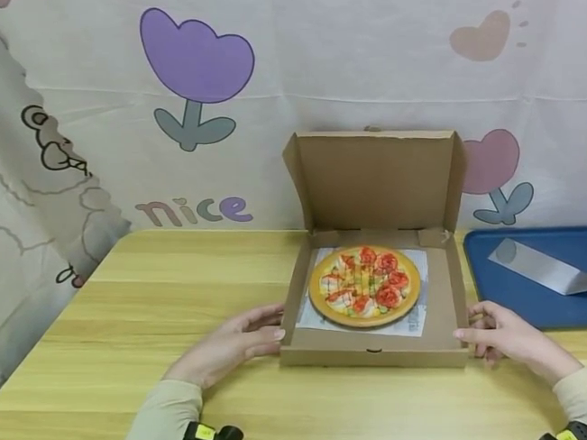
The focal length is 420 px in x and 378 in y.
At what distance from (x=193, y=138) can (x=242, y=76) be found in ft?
0.47

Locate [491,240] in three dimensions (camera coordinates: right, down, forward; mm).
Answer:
(349, 44, 697)

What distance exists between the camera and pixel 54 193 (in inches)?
29.72

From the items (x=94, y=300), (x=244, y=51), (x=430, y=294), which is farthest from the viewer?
(x=94, y=300)

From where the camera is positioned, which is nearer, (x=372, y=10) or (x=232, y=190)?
(x=372, y=10)

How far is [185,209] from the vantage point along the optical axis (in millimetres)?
805

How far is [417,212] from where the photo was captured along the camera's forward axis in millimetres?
708

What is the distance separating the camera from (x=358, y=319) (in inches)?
24.00

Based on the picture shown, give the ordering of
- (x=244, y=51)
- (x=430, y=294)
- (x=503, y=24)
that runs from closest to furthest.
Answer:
(x=503, y=24)
(x=244, y=51)
(x=430, y=294)

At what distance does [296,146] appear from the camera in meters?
0.62

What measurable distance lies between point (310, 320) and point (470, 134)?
0.39 m

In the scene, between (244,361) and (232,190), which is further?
(232,190)

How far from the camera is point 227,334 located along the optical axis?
0.57 meters

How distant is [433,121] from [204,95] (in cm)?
32.7

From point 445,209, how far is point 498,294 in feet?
0.57

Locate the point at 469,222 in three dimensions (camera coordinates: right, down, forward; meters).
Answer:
(0.317, 0.008, 0.719)

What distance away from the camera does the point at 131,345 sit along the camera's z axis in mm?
649

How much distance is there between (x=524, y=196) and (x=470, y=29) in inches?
13.46

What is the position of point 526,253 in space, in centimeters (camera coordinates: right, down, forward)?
(44.5, 7.6, 74.3)

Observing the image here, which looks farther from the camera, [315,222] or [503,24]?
[315,222]

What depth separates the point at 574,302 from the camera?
57.8cm

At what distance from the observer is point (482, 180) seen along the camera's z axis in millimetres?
647

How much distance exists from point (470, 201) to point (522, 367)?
30.3cm
